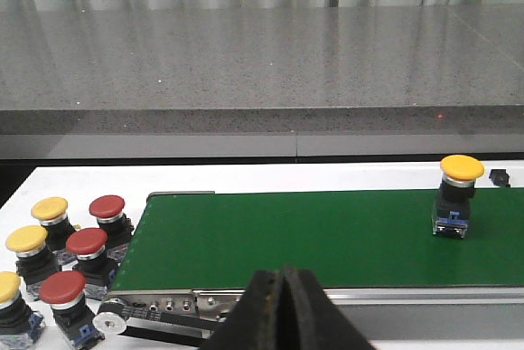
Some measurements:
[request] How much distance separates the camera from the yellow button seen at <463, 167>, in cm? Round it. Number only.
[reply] 42
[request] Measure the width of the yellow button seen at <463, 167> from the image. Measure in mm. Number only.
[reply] 37
